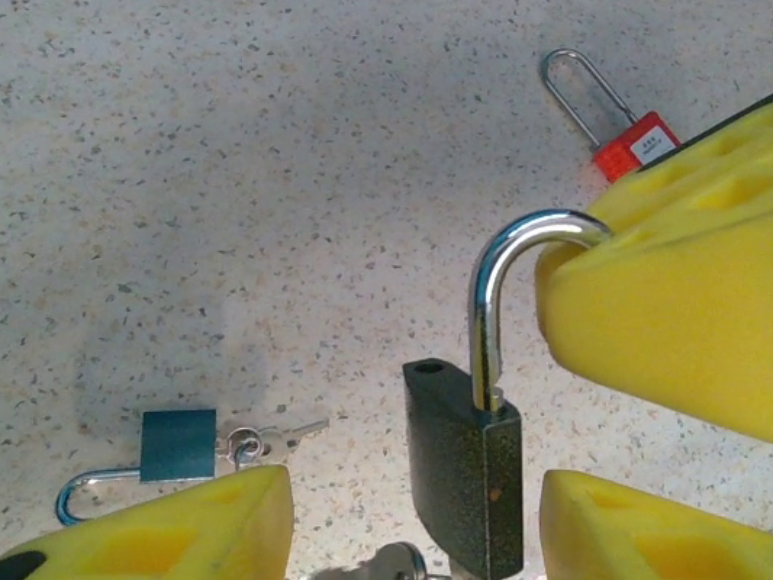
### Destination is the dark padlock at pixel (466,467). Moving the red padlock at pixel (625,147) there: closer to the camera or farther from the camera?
closer

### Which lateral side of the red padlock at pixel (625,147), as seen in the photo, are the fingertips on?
left

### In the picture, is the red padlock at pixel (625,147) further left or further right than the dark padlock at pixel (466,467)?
right

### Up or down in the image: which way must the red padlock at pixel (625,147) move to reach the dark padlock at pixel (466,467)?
down

